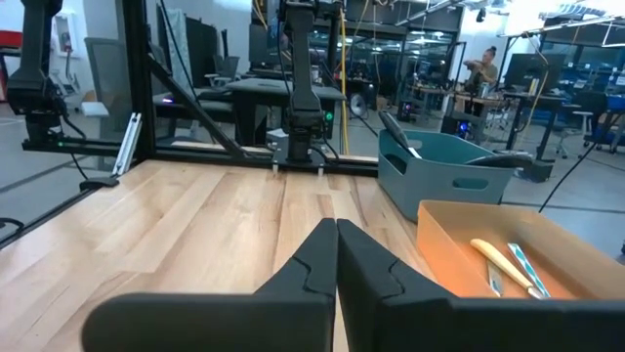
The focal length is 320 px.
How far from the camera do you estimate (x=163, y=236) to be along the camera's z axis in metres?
0.44

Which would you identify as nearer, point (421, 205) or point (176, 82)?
point (421, 205)

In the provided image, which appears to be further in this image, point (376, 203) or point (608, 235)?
point (608, 235)

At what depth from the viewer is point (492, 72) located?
5.14 meters

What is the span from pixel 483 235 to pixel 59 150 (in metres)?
0.91

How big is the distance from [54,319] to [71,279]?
0.199ft

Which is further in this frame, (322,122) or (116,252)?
(322,122)

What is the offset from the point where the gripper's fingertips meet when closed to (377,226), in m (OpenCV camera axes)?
(0.104, 0.063, 0.424)

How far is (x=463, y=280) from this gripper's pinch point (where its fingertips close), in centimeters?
29.5

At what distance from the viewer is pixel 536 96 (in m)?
4.11

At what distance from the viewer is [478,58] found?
17.847ft

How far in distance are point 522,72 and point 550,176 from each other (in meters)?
1.46

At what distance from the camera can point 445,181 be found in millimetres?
502

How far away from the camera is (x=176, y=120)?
1.22 metres

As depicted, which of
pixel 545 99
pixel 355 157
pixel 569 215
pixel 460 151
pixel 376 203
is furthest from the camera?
pixel 545 99

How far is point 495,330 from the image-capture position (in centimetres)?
3.5

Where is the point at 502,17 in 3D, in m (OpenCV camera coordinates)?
(3.180, -2.646, 5.163)

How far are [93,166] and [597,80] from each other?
21.940ft

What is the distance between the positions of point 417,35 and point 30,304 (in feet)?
21.07

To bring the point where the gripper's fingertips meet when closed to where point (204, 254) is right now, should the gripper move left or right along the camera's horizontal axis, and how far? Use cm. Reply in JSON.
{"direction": "left", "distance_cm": 14.7}

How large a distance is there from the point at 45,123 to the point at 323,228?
0.88 metres

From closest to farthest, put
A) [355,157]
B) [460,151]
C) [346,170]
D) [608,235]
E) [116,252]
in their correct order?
[116,252] → [460,151] → [346,170] → [355,157] → [608,235]

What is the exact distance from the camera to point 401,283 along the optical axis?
0.06m

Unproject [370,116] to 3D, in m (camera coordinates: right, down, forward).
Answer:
(1.282, -1.280, 6.648)

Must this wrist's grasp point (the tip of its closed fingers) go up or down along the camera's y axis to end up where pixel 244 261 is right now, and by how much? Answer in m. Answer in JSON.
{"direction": "down", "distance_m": 0.088}

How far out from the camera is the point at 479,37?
5.37m

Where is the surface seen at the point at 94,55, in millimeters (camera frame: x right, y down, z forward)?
(-1161, -661, 1691)
